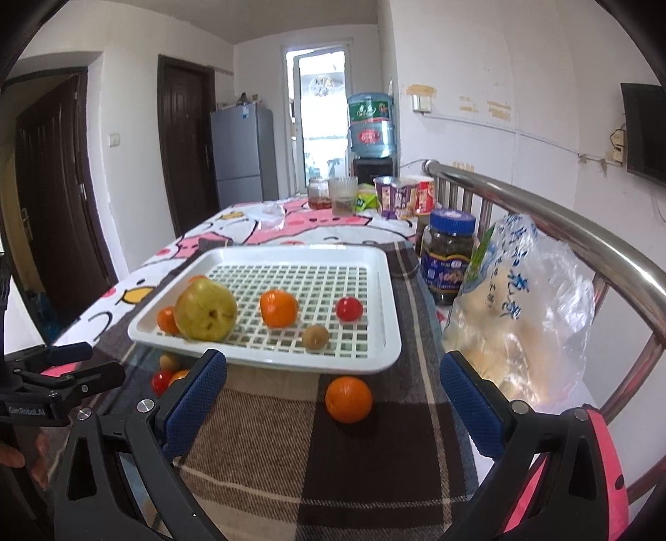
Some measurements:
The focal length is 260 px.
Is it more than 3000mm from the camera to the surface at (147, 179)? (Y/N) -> N.
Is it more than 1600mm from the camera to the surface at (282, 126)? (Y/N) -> Y.
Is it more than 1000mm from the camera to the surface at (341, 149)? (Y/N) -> Y.
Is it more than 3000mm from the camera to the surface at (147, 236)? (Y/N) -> N.
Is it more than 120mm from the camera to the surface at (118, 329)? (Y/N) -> Y.
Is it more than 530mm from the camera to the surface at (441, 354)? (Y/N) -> N.
